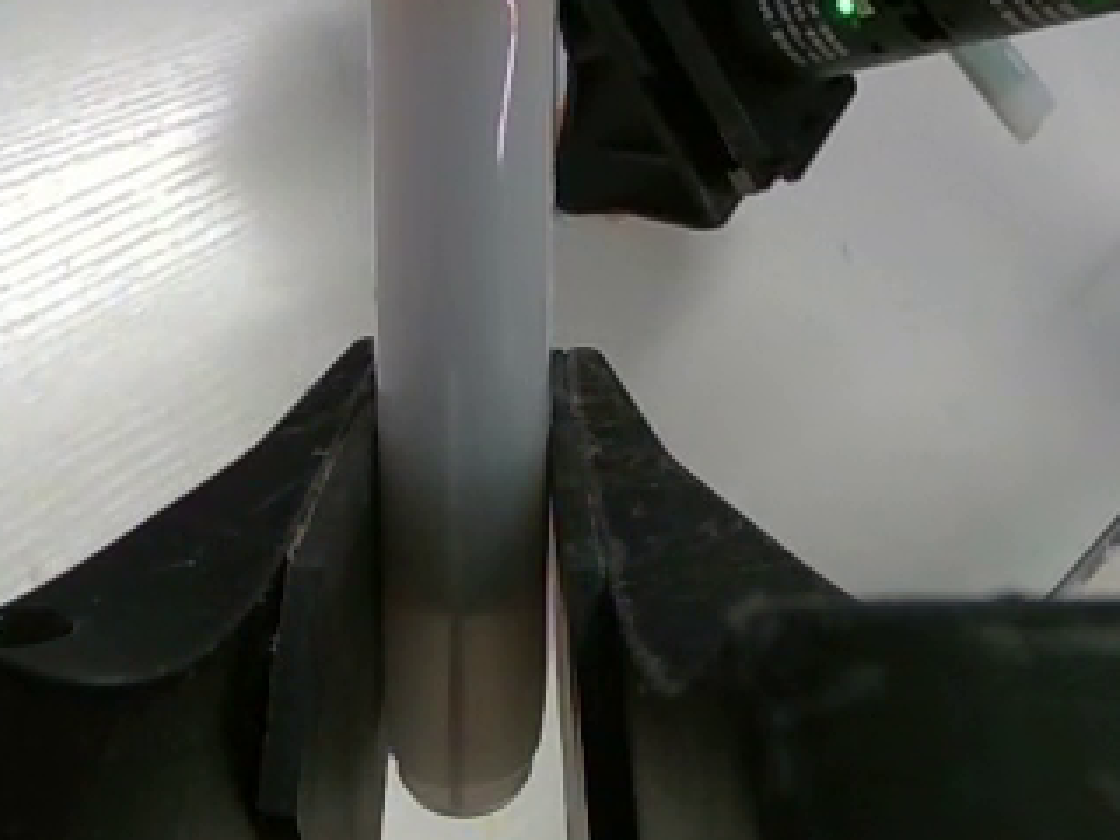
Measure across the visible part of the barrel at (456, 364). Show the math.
Physical size ≈ 1.4 cm
Endpoints: (379, 364), (547, 364)
Size in pixels = 547 - 379 = 168 px
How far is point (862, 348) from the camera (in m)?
0.49
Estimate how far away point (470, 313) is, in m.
0.11
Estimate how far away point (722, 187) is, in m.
0.39
